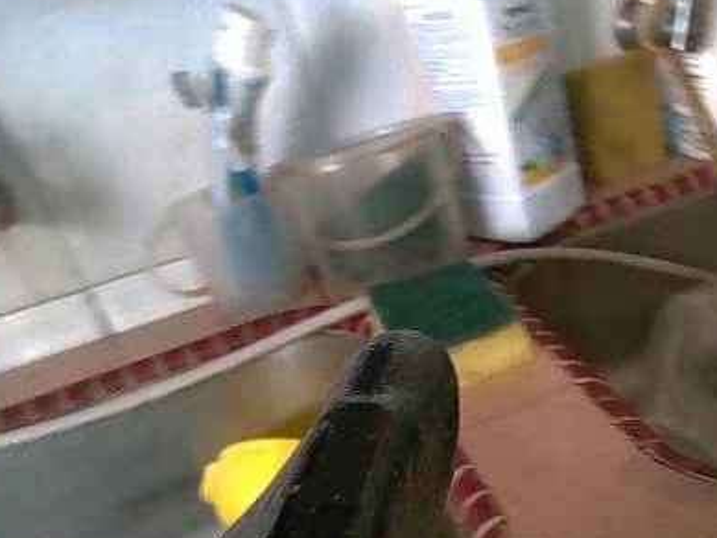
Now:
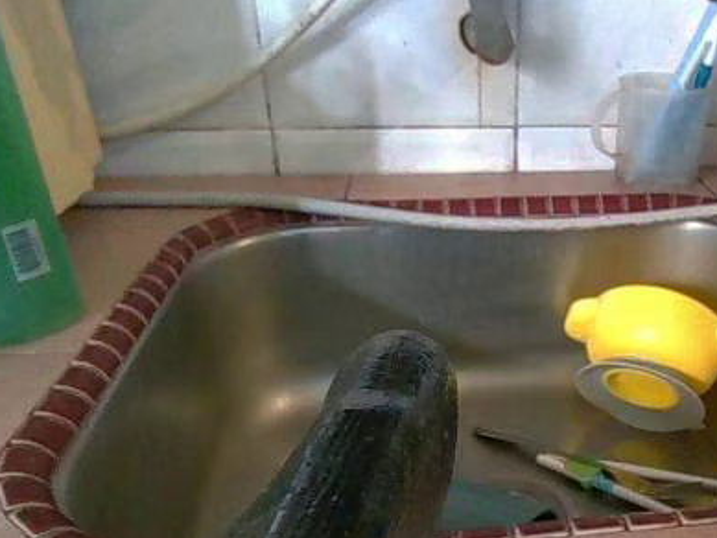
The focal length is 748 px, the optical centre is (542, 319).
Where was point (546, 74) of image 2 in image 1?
[93, 223]
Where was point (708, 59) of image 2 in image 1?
[238, 165]
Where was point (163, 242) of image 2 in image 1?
out of view
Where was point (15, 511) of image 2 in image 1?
out of view
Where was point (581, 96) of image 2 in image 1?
[145, 234]
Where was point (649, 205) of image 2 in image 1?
[249, 335]
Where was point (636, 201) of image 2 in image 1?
[234, 335]
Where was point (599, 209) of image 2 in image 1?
[190, 359]
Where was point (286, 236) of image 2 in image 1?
out of view
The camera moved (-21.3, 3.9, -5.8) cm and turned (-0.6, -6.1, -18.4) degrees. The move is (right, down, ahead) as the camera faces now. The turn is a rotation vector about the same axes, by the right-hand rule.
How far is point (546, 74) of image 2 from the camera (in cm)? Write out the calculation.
Same point in image 1: (93, 223)
Lens distortion: small
Corrected for the turn = (93, 223) rotated by (0.6, 6.1, 18.4) degrees = (244, 103)
Disparity in x = 244 - 546 = -302 px
Pixels from centre = 244 - 542 = -298 px
Depth = (focal length * move right - pixels from centre * move ahead) / disparity = (748 * (-21.3) - (-298) * (-5.8)) / (-302) = (-15932.4 - 1728.4) / (-302) = -17660.8 / (-302) = 58.5 cm
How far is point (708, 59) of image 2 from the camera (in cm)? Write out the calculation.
Same point in image 1: (238, 165)
Lens distortion: small
Corrected for the turn = (238, 165) rotated by (0.6, 6.1, 18.4) degrees = (388, 89)
Disparity in x = 388 - 708 = -320 px
Pixels from centre = 388 - 542 = -154 px
Depth = (focal length * move right - pixels from centre * move ahead) / disparity = (748 * (-21.3) - (-154) * (-5.8)) / (-320) = (-15932.4 - 893.2) / (-320) = -16825.6 / (-320) = 52.6 cm
